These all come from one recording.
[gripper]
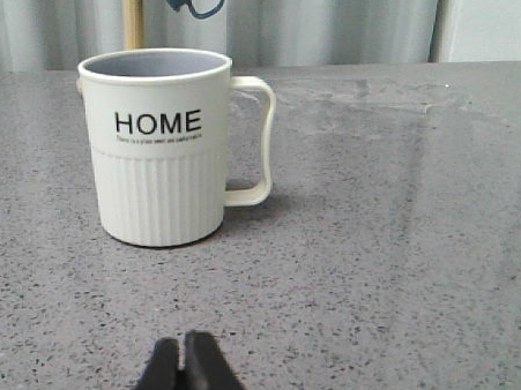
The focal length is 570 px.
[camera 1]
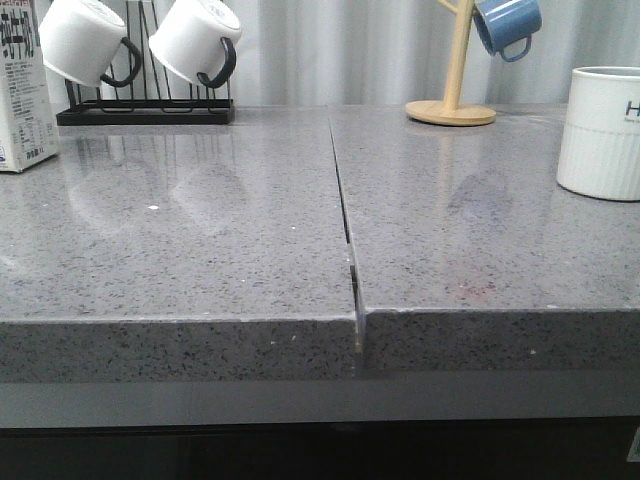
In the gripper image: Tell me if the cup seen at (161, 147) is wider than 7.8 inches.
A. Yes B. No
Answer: B
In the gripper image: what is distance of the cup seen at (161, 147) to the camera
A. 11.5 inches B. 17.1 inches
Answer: A
